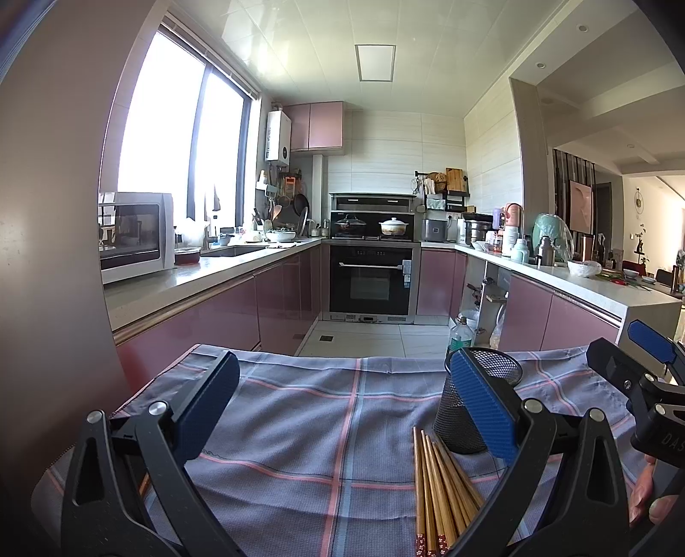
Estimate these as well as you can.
Question: The plastic bottle near <462, 335> is the target. Which way does the cloth near <305, 465> have to move in the image to reach it, right or left?
Answer: Right.

Question: In screen terms, is the light bamboo chopstick near <415, 432> up or down from the oven near <372, 285>?
Answer: Down.

Question: Seen in the photo, is the light bamboo chopstick near <415, 432> positioned left or right of the cloth near <305, 465>?
Answer: Right.

Question: Using the oven near <372, 285> as the origin, is the cloth near <305, 465> up or down along the image's vertical axis?
Answer: Down.

Question: The cloth near <305, 465> stays put; to reach it, must the plastic bottle near <462, 335> move farther from the camera or closer to it?
Answer: Closer.

Question: Does the oven near <372, 285> measure less than 35 centimetres in width?
Answer: No.

Question: To end up at the light bamboo chopstick near <415, 432>, does the oven near <372, 285> have to move farther from the camera or closer to it?
Answer: Closer.

